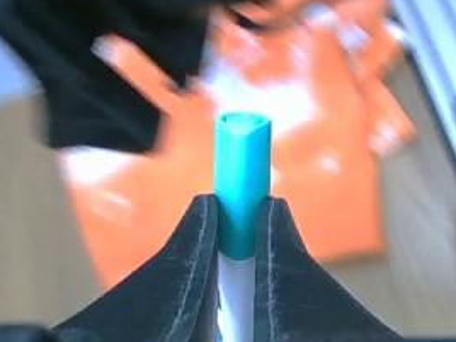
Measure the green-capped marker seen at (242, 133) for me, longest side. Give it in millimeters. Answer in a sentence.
Based on the photo, the length of the green-capped marker seen at (242, 133) is estimated at 30 millimeters.
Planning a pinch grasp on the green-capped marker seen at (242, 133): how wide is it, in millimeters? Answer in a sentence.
A grasp on the green-capped marker seen at (242, 133) requires a jaw opening of about 11 millimeters.
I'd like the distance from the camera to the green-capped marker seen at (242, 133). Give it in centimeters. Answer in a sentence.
The z-distance from the camera to the green-capped marker seen at (242, 133) is 13.6 centimeters.
